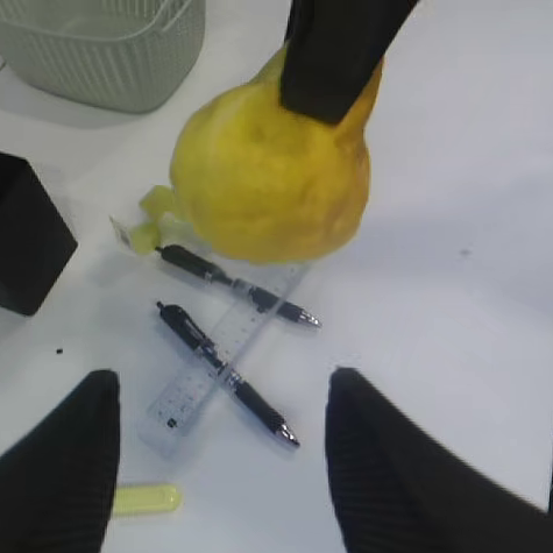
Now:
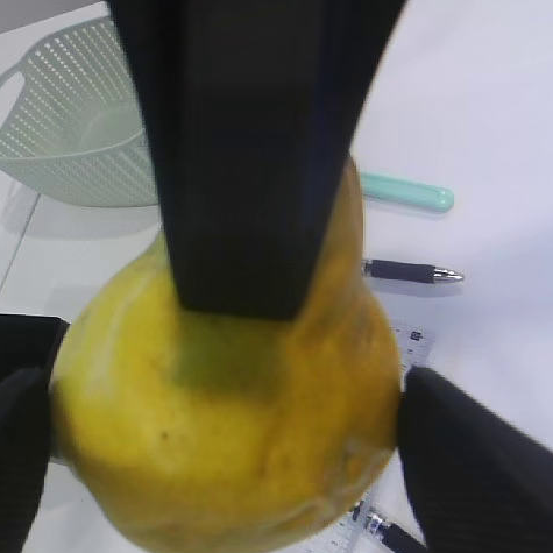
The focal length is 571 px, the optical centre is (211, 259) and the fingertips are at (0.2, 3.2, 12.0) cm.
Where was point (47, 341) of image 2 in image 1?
[13, 175]
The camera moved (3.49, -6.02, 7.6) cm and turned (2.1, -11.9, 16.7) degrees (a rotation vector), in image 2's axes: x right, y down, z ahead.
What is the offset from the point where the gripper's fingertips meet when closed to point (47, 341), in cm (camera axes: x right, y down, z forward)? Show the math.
In image 1: (13, 175)
Lens distortion: small
With the camera's turn undone = (13, 175) rotated by (-2.1, 11.9, -16.7) degrees = (126, 240)
Shift in y = 240 - 341 = -101 px
Pixels from centre = 240 - 259 = -19 px
Depth = (focal length × move down - pixels from centre × move ahead) / shift = (571 × (-6.02) - (-19) × 7.6) / (-101) = (-3437.42 - (-144.4)) / (-101) = -3293.02 / (-101) = 32.6 cm
Right of the camera = (x - centre x) × depth / focal length = (47 - 211) × 32.6 / 571 = -9.4 cm
Down from the camera = (y - centre y) × depth / focal length = (341 - 259) × 32.6 / 571 = 4.7 cm
Offset = (right, down, depth) - fingertips = (-9.4, 4.7, 32.6) - (0.2, 3.2, 12.0) = (-9.6, 1.5, 20.6) cm
Between the fingers? no
